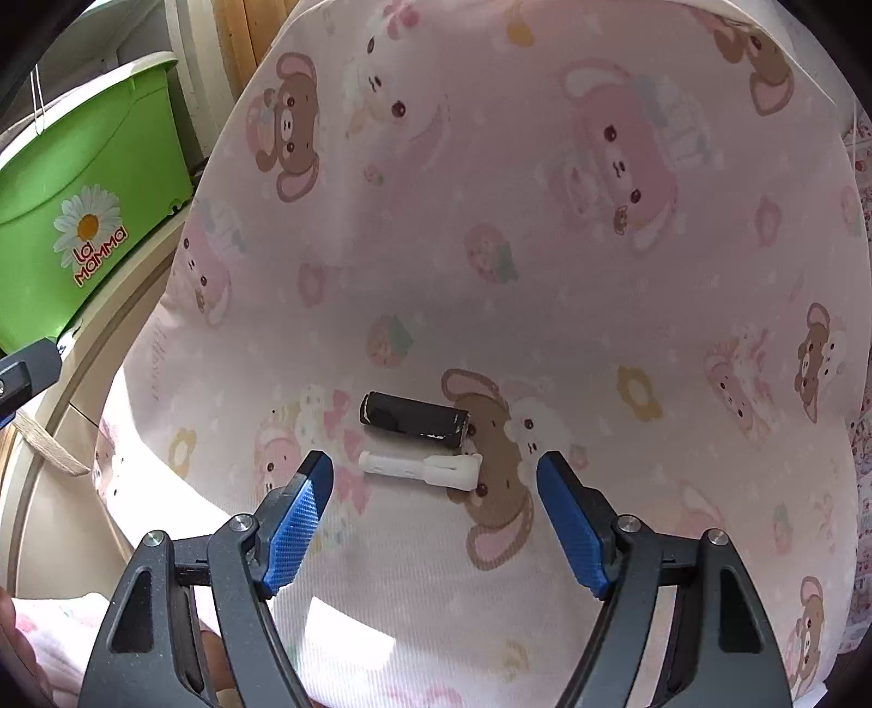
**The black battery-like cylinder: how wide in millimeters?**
17 millimetres

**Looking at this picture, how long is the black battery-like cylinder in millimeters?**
51 millimetres

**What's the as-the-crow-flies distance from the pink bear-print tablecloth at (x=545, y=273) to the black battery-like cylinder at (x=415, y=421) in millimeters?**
96 millimetres

